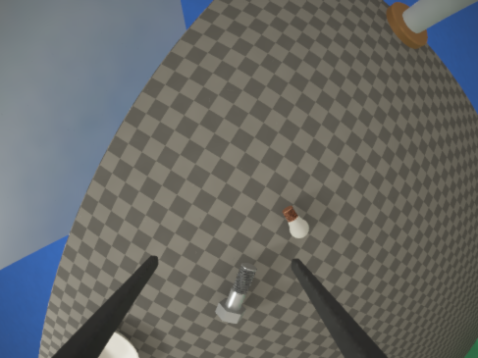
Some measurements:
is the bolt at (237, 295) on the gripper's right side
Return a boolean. True
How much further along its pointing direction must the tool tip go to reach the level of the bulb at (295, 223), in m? Approx. 0.092 m
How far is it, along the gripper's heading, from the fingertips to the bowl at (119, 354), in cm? Approx. 9.5 cm
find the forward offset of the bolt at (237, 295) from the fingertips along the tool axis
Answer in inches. Approx. 3.3 in
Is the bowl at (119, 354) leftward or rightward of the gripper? Left
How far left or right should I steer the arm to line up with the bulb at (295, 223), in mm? Right 79 mm
